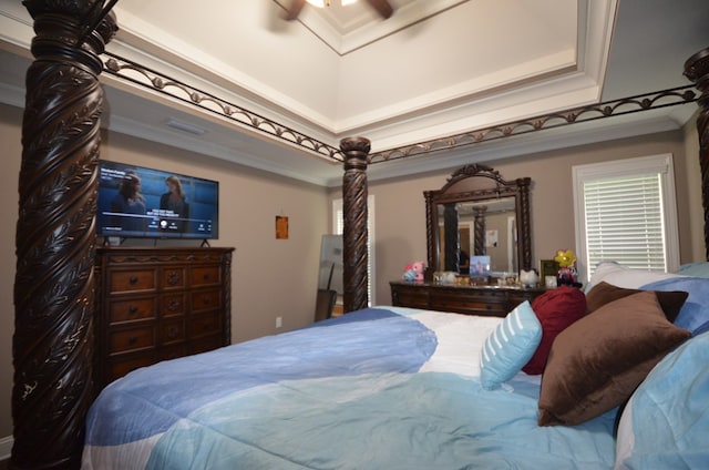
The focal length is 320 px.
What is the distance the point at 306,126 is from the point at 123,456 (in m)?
3.26

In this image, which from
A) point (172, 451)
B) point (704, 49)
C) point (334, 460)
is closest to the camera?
point (334, 460)

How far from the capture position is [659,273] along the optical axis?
143 cm

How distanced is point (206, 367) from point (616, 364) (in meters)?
1.30

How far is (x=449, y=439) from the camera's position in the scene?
77cm

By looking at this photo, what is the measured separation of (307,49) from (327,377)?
2968 mm

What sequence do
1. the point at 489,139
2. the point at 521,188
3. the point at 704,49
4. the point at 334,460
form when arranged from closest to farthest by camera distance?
the point at 334,460 → the point at 704,49 → the point at 489,139 → the point at 521,188

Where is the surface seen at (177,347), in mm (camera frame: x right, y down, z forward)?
(-1507, 959, 2729)

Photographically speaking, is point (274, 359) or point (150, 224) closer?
point (274, 359)

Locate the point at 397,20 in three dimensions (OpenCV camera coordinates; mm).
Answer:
(378, -1899, 2834)

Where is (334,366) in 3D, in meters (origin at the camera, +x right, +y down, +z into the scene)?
(-0.08, 0.51, 1.25)

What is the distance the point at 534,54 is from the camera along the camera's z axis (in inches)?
107

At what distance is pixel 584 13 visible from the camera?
188 centimetres

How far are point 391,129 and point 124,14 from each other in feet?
8.32

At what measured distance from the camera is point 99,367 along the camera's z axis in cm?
227

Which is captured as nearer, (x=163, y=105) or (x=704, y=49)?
(x=704, y=49)

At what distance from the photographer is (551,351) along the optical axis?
1.03 meters

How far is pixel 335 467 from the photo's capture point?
667 mm

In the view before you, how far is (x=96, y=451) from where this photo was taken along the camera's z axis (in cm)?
103

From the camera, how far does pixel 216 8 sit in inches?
94.5

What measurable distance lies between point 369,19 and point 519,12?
1235 mm

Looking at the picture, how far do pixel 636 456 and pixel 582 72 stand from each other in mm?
3025

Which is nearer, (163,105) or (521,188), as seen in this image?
(163,105)
